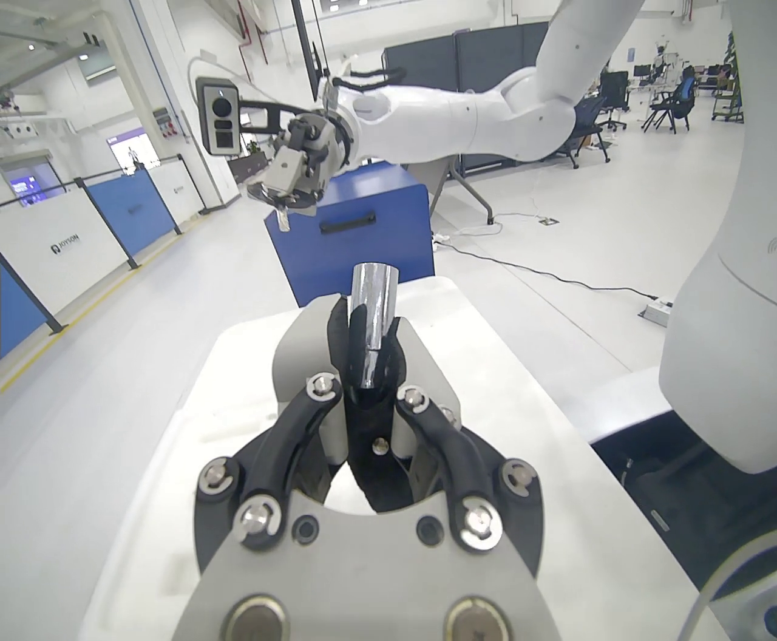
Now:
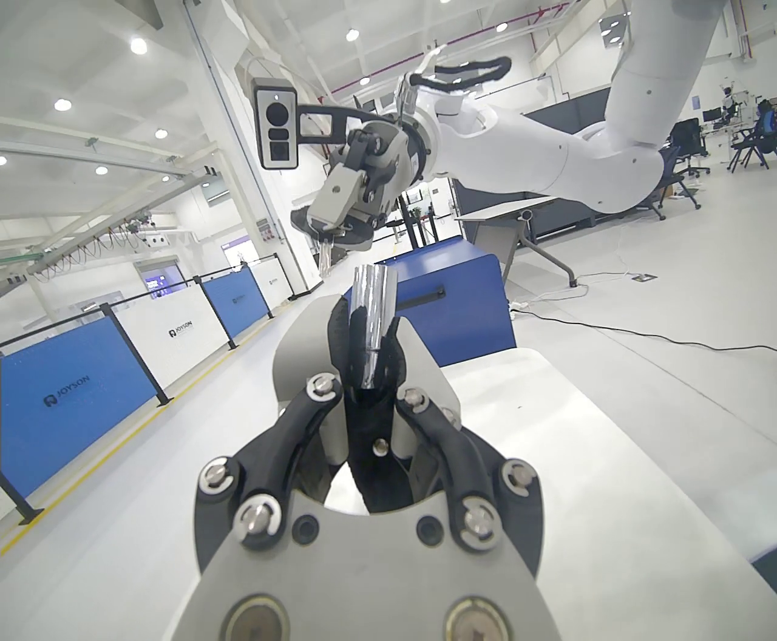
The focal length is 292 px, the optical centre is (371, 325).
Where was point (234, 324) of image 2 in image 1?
[132, 239]
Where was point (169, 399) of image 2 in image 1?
[62, 327]
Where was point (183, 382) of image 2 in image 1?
[77, 307]
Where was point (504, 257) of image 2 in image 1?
[434, 187]
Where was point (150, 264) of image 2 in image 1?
[15, 162]
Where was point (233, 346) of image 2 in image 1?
[134, 265]
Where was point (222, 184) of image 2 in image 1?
[106, 58]
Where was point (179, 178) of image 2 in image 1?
[50, 47]
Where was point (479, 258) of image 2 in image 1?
[410, 187]
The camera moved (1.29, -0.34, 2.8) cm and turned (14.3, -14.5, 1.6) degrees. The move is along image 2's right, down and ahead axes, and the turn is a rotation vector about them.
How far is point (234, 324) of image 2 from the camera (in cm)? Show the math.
Match in image 1: (132, 239)
Lens distortion: too large to triangulate
Depth by eye ≈ 466.3 cm
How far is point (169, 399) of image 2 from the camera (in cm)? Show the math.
Match in image 1: (62, 327)
Lens distortion: too large to triangulate
Depth by eye ≈ 313.6 cm
